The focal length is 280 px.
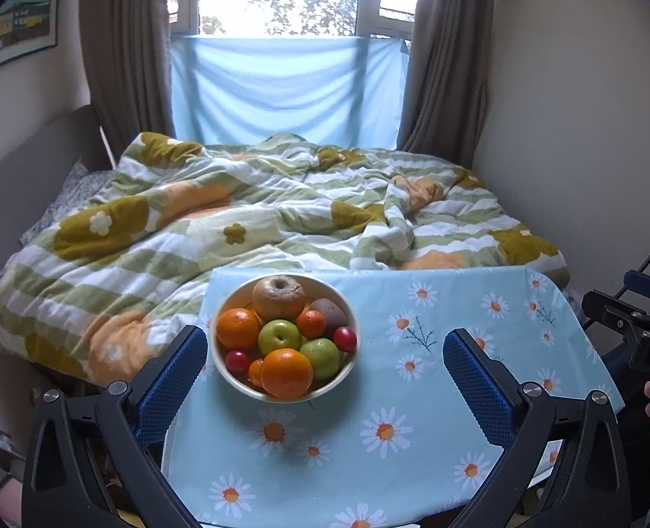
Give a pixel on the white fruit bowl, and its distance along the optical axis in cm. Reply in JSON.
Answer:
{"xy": [286, 400], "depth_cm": 28.4}

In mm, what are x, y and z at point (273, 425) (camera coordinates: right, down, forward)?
(-61, 194, 293)

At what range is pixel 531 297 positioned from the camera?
452mm

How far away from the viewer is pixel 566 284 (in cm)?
64.6

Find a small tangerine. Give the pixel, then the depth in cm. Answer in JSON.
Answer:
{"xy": [310, 324], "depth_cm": 33.9}

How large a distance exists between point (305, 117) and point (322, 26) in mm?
552

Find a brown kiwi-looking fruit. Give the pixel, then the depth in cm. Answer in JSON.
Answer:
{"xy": [330, 311], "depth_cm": 36.9}

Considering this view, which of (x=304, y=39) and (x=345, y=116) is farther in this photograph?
(x=345, y=116)

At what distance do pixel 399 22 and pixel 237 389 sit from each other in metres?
1.714

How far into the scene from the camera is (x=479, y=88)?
111.2cm

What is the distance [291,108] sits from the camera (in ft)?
4.475

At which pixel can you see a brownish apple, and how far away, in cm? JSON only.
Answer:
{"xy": [278, 296], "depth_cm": 35.0}

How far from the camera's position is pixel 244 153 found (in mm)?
1159

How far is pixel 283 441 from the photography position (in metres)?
0.279

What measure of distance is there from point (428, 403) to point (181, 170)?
0.978 meters

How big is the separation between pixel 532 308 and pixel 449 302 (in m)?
0.194

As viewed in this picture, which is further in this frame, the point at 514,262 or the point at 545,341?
the point at 514,262

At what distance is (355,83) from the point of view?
1.306 m

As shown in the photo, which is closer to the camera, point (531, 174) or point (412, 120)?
point (531, 174)

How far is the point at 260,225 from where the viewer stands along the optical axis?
79.5 cm

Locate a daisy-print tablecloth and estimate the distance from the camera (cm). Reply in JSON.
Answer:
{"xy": [373, 467], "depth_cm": 26.0}

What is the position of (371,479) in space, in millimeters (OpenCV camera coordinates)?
(53, 247, 248)
